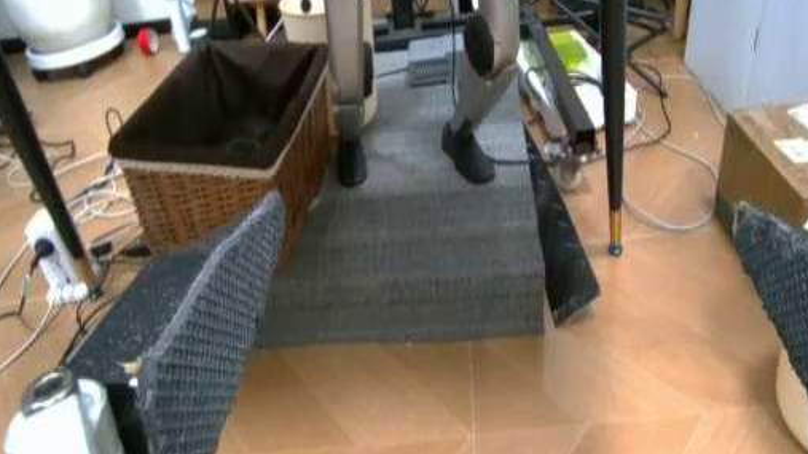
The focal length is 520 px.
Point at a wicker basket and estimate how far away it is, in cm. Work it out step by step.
Location: (185, 201)
Edges: (145, 234), (329, 155)
Apparent size = √((329 - 145)² + (234 - 155)²) = 200 px
True size ≈ 44.8 cm
Distance from the camera = focal length × true size / apparent size = 520 × 44.8 / 200 = 116.5 cm
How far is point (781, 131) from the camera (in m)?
1.169
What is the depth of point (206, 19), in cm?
247.6
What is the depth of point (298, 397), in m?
1.034
